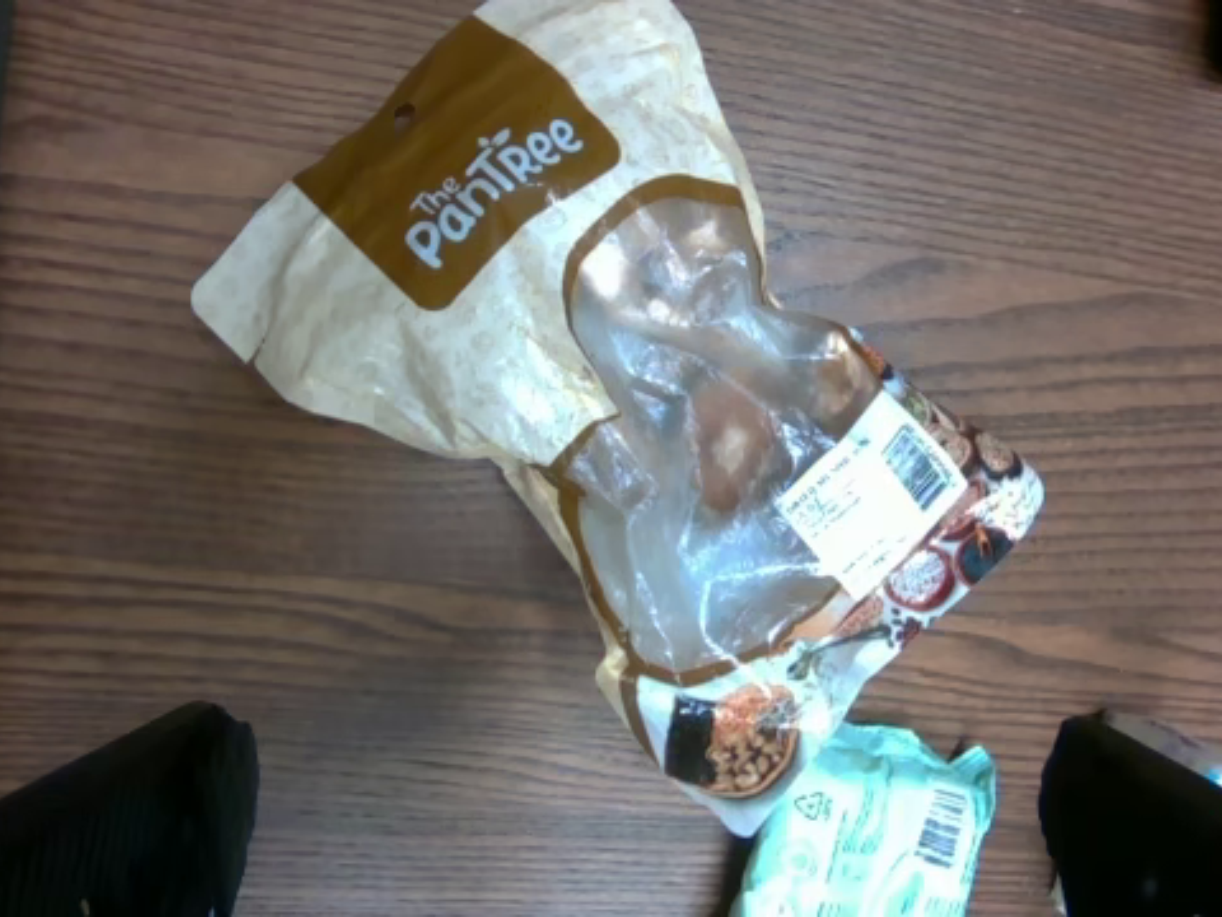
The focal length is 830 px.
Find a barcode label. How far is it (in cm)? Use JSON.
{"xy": [948, 813], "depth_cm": 26.4}
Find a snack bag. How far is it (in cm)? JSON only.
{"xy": [482, 291], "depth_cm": 20.0}
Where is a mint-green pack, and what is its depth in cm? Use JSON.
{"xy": [879, 824], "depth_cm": 25.9}
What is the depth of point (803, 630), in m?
0.235
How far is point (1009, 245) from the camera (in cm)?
27.6
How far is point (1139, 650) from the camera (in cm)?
29.7
